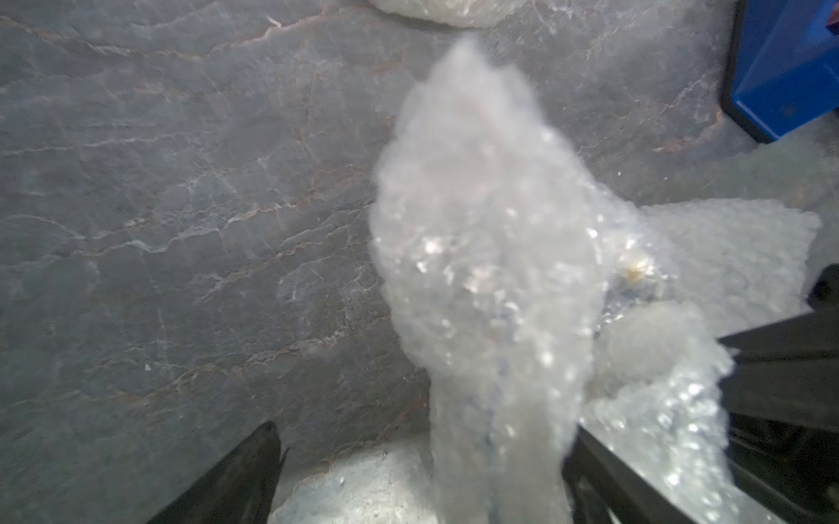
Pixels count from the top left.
Viewed through the wrist-mounted camera, the bubble wrap at pixel [461, 18] is displaced vertically from the gripper's boresight by 13 cm up.
The side of the gripper that the bubble wrap at pixel [461, 18] is on is the right.
To be level with the bubble wrap at pixel [461, 18], the gripper must still advance 16 cm.
